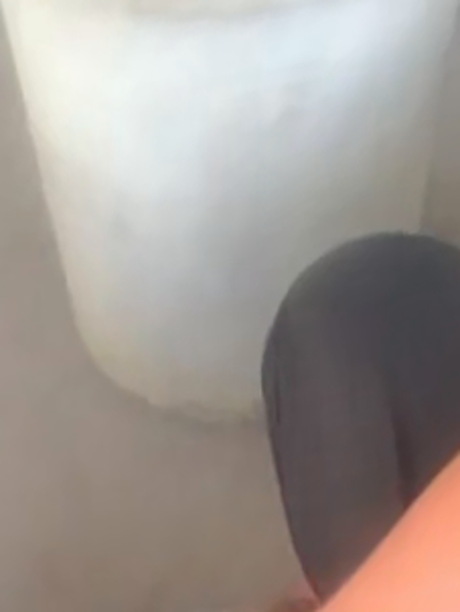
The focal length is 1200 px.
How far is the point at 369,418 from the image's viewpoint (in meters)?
0.572

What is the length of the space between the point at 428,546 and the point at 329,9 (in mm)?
450

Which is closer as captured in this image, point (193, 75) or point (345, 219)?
point (193, 75)

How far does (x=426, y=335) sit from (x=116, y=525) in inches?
23.60

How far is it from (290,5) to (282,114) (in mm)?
82

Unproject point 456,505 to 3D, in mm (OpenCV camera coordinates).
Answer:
(89, 79, 476)

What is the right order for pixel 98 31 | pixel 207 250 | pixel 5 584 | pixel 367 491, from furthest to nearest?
1. pixel 5 584
2. pixel 207 250
3. pixel 98 31
4. pixel 367 491

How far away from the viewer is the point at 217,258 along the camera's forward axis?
952 millimetres

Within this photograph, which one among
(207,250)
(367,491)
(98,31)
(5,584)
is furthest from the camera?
(5,584)

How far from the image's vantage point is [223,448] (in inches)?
44.24

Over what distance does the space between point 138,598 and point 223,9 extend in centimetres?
54.6

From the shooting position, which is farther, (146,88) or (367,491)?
(146,88)

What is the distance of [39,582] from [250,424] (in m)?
0.246

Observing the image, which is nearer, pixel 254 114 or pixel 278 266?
pixel 254 114

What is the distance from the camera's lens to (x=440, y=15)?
2.836 ft

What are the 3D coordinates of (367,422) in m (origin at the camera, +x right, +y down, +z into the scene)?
(0.065, 0.055, 0.570)

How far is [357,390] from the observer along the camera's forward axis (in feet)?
1.890

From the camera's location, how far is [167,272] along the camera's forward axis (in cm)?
95.2

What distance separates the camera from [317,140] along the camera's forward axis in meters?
0.893

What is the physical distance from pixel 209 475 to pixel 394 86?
414 millimetres

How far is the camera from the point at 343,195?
0.947m

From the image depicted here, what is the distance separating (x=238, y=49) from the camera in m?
0.827

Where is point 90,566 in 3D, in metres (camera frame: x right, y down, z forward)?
(-0.130, 0.243, 1.097)
